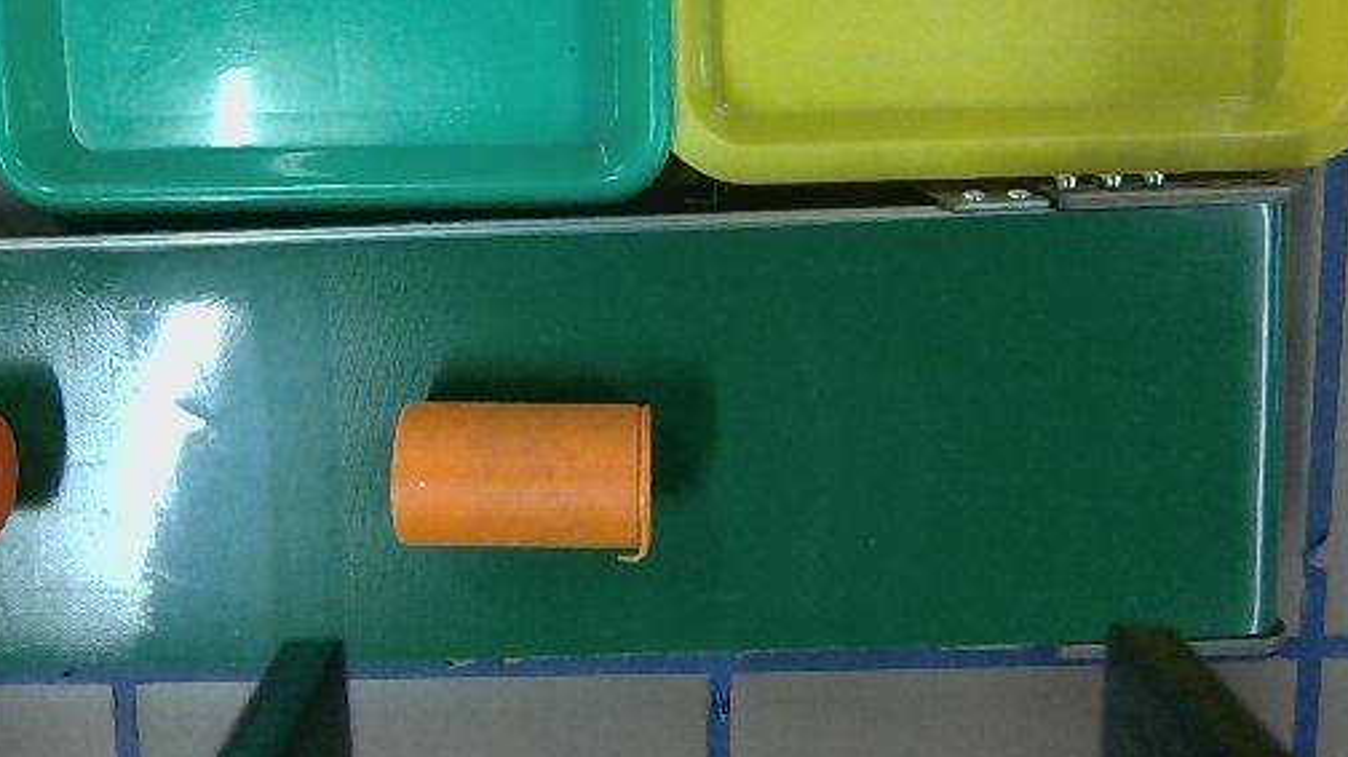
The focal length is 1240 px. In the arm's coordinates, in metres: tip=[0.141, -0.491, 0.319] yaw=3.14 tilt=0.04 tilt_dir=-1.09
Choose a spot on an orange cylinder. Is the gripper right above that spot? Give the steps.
Orange cylinder: at (488, 472)
Going straight down, the gripper lands at: (679, 326)
Gap right in the picture ~ -0.063 m
Gap up in the picture ~ -0.041 m
Picture right, in the arm's axes = (cos(yaw), sin(yaw)) = (cos(3.14), sin(3.14)) = (-1.000, 0.002)
Picture up, in the arm's axes = (-sin(yaw), cos(yaw)) = (-0.002, -1.000)
Move = gap right * picture right + gap up * picture up = -0.063 * (-1.000, 0.002) + (-0.041) * (-0.002, -1.000) = (0.063, 0.041) m
New position = tip + move = (0.141, -0.491) + (0.063, 0.041) = (0.204, -0.450) m
Distance to move = sqrt(0.063**2 + 0.041**2) = 0.075 m
Lined up (within 0.02 m)? 0.075 >= 0.02, so no
